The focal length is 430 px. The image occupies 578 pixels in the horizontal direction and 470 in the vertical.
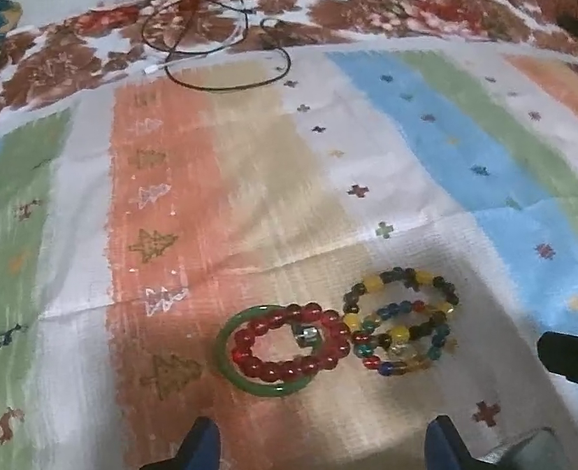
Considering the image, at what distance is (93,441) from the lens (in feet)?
0.759

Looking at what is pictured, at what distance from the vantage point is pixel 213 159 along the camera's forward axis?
0.440 meters

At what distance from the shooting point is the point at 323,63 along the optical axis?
61.0cm

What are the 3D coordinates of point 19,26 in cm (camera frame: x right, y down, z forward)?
(-60.9, -50.9, 75.8)

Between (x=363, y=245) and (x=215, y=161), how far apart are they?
0.183m

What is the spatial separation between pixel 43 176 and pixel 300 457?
41.8 centimetres

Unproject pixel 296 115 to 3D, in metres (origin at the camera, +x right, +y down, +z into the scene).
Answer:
(0.007, -0.142, 0.498)

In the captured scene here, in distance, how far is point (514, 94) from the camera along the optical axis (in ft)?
1.892

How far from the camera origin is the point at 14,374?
0.878 ft

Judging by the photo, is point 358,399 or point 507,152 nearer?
point 358,399

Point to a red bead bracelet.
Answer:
(290, 343)

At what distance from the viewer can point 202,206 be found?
1.277 feet

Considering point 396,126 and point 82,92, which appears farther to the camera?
point 82,92

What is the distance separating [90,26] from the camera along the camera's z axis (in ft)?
2.431

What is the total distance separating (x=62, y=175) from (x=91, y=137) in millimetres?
74

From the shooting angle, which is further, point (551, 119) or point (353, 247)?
point (551, 119)

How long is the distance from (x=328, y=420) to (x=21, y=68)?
822 millimetres

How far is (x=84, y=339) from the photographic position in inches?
11.31

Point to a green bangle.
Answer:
[241,380]
